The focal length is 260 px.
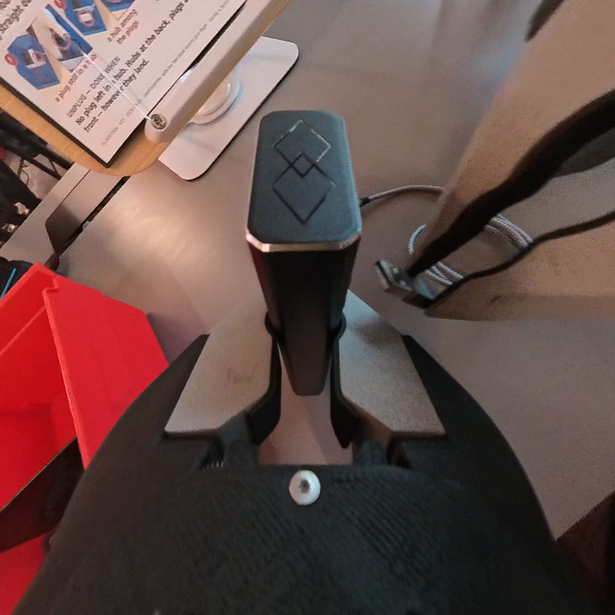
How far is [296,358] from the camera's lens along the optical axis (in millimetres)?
111

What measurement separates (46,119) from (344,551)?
34.4cm

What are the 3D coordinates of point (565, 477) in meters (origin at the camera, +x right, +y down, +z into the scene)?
(0.147, 0.096, 0.147)

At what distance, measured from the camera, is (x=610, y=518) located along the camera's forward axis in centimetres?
21.6

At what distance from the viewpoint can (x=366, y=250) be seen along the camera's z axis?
228 millimetres

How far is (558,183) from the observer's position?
18.8 cm

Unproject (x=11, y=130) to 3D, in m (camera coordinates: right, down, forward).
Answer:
(-1.908, -1.140, 1.663)

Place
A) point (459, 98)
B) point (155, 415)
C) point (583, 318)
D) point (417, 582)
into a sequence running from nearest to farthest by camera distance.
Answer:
point (417, 582)
point (155, 415)
point (583, 318)
point (459, 98)

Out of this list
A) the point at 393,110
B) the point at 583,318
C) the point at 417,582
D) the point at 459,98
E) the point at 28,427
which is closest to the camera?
the point at 417,582

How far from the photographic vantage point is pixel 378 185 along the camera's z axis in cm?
24.1

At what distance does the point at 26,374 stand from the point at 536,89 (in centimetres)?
42.5

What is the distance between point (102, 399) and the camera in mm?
173

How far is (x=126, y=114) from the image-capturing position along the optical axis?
22.8 cm

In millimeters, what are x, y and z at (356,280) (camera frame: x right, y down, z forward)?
(42, -23, 224)

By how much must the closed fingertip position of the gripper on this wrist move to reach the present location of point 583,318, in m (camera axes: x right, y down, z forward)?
(0.174, 0.022, 0.011)

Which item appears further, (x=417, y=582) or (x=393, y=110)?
(x=393, y=110)

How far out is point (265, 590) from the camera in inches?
1.52

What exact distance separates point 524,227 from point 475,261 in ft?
0.133

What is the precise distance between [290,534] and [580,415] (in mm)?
197

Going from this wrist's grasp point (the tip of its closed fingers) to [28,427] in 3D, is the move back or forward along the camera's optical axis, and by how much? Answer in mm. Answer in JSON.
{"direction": "forward", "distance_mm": 143}

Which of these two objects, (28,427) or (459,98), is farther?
(28,427)

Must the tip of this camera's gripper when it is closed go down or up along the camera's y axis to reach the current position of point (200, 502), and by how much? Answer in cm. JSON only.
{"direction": "down", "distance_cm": 5.1}

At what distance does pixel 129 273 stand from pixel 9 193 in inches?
82.06

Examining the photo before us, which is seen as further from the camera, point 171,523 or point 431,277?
point 431,277

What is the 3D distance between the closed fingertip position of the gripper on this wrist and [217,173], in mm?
260

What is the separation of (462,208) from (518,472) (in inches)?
2.61

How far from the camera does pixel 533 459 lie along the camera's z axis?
0.154m
